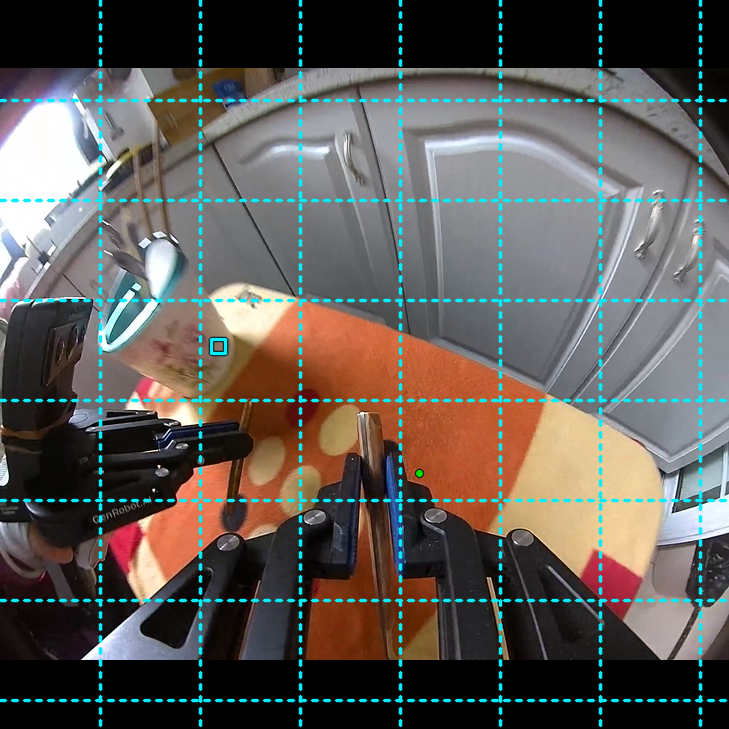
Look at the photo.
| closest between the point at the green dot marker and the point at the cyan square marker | point at the green dot marker |
